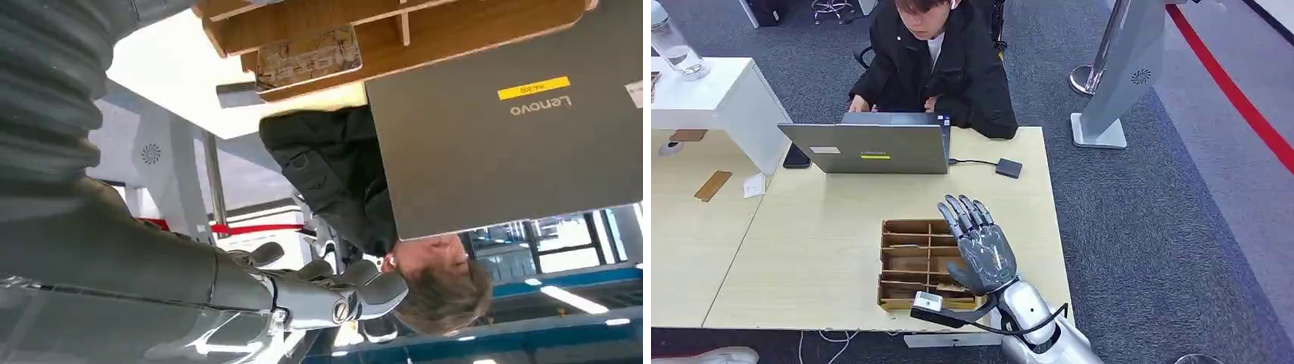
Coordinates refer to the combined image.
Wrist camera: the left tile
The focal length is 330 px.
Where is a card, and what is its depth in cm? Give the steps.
Location: (307, 57)
Edge pixels: (257, 70), (359, 46)
Size in pixels = sqrt((359 - 257)^2 + (70 - 46)^2) = 105 px
Real size ≈ 5.5 cm
Distance = focal length * real size / size in pixels = 330 * 5.5 / 105 = 17.3 cm
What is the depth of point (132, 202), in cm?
293.3
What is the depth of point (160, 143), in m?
1.328
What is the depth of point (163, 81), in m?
0.424
